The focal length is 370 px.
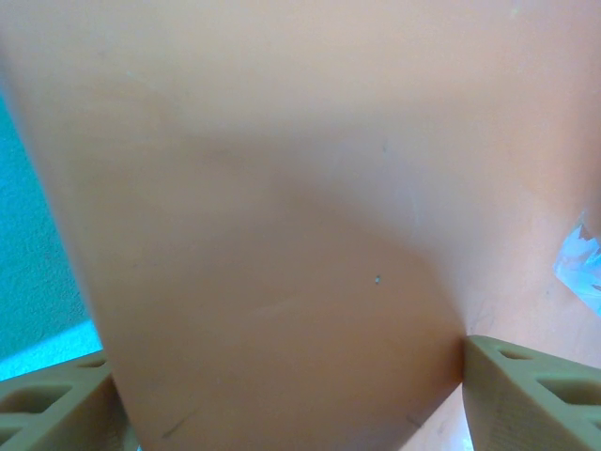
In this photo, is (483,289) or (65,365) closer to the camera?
(65,365)

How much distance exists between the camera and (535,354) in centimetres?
7.8

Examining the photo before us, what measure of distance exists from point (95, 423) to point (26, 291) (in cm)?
4.4

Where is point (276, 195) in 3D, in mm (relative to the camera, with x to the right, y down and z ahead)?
(-4, -6, 77)

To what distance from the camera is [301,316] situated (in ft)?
0.270

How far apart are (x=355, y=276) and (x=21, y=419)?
6.7 cm

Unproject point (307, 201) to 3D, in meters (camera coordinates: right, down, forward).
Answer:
(0.002, -0.005, 0.078)

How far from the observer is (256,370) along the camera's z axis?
3.24 inches

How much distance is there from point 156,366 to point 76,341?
0.131 ft

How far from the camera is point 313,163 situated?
77 mm

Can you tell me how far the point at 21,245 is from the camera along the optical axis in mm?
91

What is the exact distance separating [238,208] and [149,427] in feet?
0.177

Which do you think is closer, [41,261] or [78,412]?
[78,412]

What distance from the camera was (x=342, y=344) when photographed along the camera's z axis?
8.7 centimetres

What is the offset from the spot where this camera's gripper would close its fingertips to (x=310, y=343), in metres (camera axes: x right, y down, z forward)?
(0.002, -0.007, -0.010)

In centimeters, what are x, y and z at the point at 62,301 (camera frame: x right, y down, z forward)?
(-6.3, 2.1, 9.8)

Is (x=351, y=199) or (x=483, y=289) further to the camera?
(x=483, y=289)

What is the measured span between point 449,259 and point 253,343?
54mm

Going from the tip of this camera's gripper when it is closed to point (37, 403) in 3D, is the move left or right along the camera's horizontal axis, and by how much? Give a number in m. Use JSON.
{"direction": "left", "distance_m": 0.053}

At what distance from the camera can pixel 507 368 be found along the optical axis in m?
0.073

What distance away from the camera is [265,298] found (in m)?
0.080

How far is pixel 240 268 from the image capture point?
7.8 cm

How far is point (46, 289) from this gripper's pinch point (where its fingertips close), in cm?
6.9

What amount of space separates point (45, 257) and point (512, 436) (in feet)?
0.374
